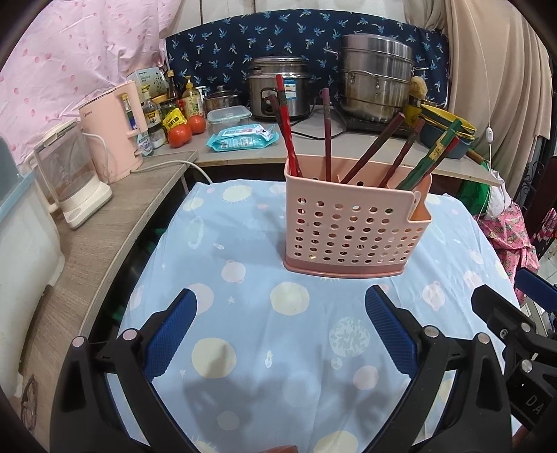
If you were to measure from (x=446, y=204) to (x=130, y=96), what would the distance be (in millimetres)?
818

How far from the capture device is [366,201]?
0.20 meters

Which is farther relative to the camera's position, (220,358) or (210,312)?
(210,312)

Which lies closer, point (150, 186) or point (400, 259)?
point (400, 259)

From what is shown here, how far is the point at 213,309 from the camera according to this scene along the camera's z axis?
0.25 metres

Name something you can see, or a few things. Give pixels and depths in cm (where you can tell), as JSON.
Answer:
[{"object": "rice cooker", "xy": [265, 86], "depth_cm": 64.0}, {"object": "wooden counter", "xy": [104, 227], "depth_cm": 31.1}, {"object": "pink kettle", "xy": [111, 128], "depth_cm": 37.0}, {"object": "blue dotted tablecloth", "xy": [243, 330], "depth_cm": 22.8}, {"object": "clear jug", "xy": [70, 174]}, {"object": "pink perforated utensil basket", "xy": [352, 229], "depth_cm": 23.0}]

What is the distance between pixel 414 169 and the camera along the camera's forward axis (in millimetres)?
181

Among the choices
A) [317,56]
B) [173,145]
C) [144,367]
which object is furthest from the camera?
[317,56]

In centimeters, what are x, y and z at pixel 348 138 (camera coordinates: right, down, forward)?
(22.1, -27.8, 61.5)

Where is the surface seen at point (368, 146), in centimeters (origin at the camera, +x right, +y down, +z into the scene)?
(26.6, -23.7, 56.9)

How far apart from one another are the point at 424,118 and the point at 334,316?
28.47 inches

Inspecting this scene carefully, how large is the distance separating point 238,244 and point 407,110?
2.883ft

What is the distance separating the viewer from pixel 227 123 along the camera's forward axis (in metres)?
0.62

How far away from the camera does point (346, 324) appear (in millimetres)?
231

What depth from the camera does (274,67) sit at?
1.966ft

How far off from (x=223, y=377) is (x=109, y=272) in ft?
0.72

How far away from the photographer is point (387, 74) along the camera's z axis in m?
0.49

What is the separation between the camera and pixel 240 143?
549 mm
